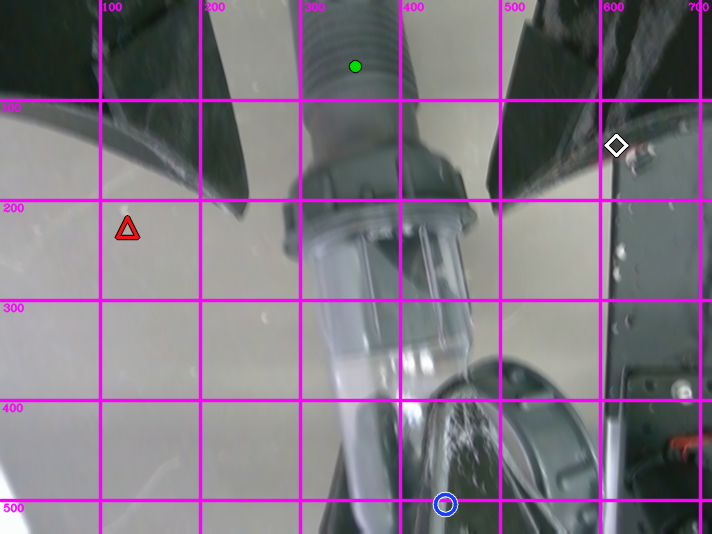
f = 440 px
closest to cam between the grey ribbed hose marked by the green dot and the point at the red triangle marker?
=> the grey ribbed hose marked by the green dot
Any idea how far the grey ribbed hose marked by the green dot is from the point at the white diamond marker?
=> 9.0 centimeters
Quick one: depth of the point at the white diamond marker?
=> 8.7 centimeters
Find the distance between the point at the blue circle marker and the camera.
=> 10.9 centimeters
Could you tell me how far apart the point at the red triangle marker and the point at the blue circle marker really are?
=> 38.7 centimeters
